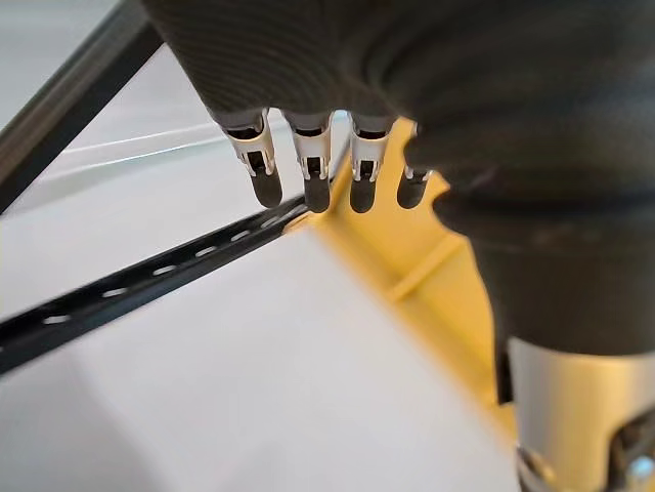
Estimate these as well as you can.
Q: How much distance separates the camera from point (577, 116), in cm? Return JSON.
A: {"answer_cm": 5.0}
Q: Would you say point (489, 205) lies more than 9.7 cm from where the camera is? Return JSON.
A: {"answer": false}
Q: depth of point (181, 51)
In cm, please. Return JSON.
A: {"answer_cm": 7.4}
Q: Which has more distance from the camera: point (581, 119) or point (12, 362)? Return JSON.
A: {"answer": "point (12, 362)"}
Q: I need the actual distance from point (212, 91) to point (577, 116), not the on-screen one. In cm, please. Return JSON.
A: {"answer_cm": 8.3}
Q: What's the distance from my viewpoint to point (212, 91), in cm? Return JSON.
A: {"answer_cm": 8.4}
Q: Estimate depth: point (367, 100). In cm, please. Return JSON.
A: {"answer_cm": 7.9}
